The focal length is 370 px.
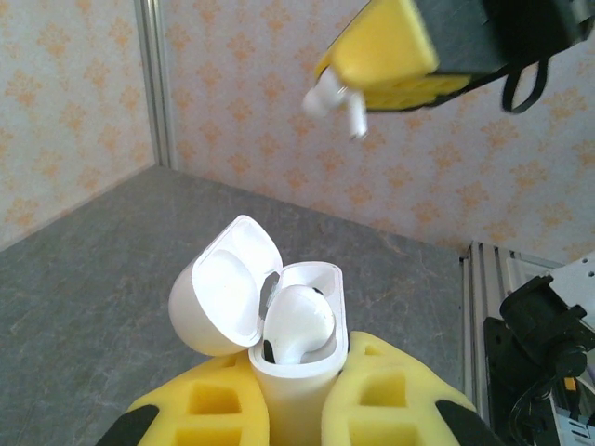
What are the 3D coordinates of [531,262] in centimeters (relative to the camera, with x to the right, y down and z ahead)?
(45.2, 7.3, 68.7)

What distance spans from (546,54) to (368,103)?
74mm

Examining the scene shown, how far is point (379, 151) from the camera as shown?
0.71 metres

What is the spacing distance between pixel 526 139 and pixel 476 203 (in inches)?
5.45

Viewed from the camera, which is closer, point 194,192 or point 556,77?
point 556,77

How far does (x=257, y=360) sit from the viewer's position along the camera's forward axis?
0.07 metres

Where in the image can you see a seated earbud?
(297,325)

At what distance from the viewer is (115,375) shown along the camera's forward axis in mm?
426

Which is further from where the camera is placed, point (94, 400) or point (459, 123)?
point (459, 123)

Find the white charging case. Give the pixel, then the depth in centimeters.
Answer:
(296, 373), 7.0 centimeters

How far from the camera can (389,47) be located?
13.6cm

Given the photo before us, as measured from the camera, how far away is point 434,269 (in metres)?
0.65

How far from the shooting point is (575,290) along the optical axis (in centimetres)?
37.3

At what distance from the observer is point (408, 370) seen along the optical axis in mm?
70

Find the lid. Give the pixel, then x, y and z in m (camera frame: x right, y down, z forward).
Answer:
(224, 289), at (-0.015, 0.014, 0.078)

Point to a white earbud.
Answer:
(335, 98)

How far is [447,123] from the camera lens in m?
0.64

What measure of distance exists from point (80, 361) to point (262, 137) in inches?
21.03

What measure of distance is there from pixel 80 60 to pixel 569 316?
80.1 centimetres

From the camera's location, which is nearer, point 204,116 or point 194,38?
point 194,38

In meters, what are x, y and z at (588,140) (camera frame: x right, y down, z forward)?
(0.472, -0.133, 0.579)
